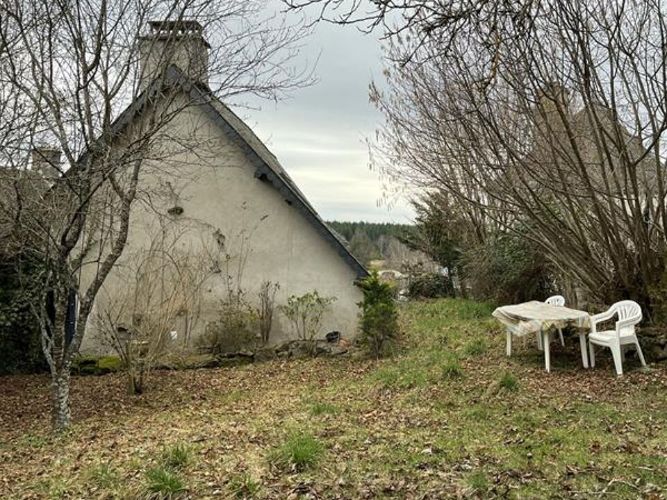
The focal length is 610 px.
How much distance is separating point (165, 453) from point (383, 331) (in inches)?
236

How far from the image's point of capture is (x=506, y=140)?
9.72m

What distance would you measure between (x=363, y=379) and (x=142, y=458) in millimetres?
4233

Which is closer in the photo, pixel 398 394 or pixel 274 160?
pixel 398 394

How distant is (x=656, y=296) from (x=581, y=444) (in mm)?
4386

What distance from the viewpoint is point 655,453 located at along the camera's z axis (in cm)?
510

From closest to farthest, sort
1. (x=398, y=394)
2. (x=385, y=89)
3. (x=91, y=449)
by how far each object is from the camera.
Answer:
1. (x=91, y=449)
2. (x=398, y=394)
3. (x=385, y=89)

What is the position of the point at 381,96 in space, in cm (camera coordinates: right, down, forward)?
(119, -385, 1528)

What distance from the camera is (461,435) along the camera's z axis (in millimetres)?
5919

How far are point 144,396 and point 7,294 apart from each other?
3.74 metres

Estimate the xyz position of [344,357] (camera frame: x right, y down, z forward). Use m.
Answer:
(0.20, 2.00, 11.33)

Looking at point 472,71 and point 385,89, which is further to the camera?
point 385,89

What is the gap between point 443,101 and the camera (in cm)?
1123

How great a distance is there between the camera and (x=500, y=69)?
354 inches

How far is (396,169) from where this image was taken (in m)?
18.1

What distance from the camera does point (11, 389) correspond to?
9895 mm

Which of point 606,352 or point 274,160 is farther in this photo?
point 274,160

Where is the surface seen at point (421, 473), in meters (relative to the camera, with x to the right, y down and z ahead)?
(0.70, 1.79, 4.88)

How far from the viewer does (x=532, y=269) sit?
49.5 feet

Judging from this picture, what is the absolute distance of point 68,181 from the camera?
718 centimetres

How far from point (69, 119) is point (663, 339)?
835cm

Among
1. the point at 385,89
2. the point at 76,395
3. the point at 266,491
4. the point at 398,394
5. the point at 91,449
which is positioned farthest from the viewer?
the point at 385,89

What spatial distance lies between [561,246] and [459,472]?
6.14 metres
